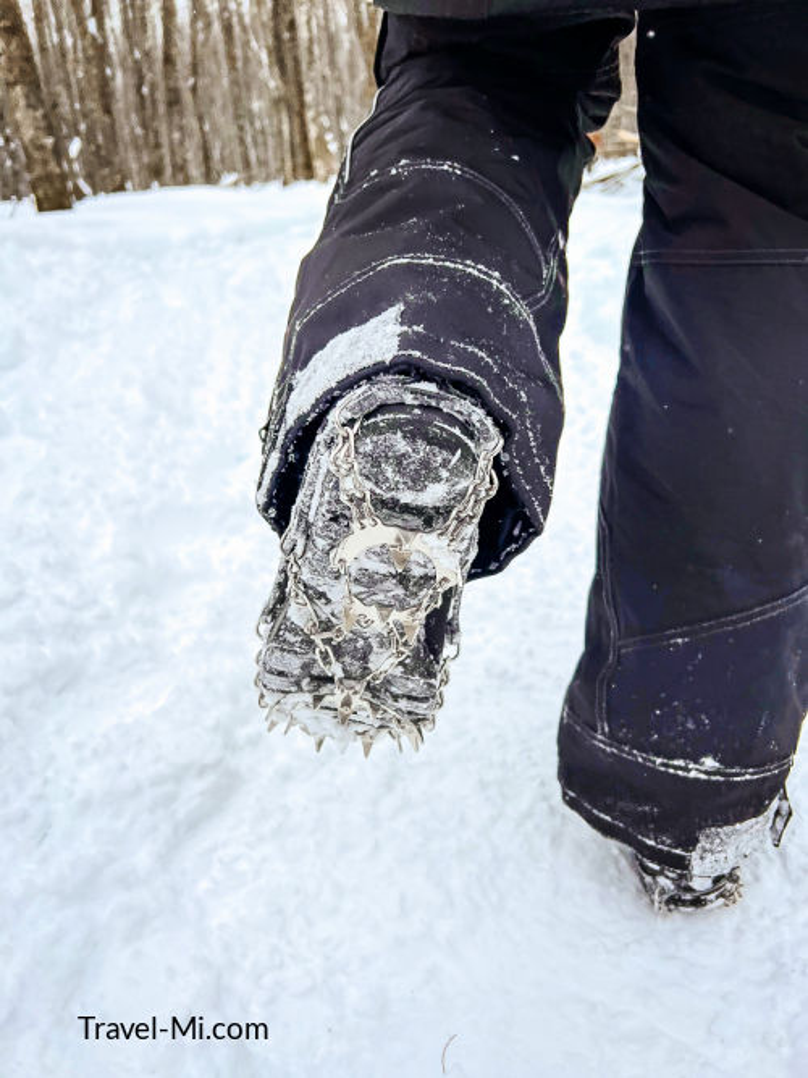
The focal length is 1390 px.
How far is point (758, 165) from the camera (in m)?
0.812
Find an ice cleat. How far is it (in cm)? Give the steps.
Location: (375, 563)
Endpoints: (317, 750), (427, 382)
Size in pixels = √((427 − 317)² + (750 − 382)²) = 384 px
Physical size ≈ 21.5 cm
Distance from the camera = focal length × physical size / size in pixels = 1390 × 21.5 / 384 = 77.8 cm
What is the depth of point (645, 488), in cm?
92.0
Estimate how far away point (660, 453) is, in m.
0.904
